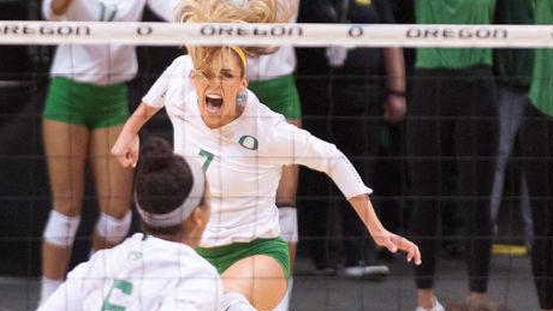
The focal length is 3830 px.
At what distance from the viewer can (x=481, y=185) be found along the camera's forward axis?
20.0 metres

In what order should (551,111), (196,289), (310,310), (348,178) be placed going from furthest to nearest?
(310,310), (551,111), (348,178), (196,289)

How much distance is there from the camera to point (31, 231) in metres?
23.3

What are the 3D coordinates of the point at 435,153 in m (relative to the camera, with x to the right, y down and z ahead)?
(0.82, -0.01, 19.74)

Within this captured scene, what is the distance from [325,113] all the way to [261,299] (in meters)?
9.90

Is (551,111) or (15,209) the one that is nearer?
(551,111)

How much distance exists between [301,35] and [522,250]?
49.3ft

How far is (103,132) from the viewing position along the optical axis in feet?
65.1

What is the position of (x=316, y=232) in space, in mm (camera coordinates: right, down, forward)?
(269, 514, 25583)

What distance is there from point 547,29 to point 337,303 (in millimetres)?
10832

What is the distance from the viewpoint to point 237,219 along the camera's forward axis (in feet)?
46.1

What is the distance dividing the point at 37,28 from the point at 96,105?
7.96 meters

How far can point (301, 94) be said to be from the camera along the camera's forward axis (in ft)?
78.9

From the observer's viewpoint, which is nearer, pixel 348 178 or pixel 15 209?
pixel 348 178

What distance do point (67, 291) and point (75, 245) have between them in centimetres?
1401

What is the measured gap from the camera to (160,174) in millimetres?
9786

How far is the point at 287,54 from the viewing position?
64.8 ft

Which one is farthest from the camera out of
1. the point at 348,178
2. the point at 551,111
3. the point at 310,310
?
the point at 310,310

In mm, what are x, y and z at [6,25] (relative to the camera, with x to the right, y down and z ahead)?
(-843, -406, 11960)

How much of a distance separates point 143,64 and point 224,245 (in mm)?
9354

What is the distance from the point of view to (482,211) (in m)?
20.6

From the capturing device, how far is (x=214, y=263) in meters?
14.1

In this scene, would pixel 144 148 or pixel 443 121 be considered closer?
pixel 144 148
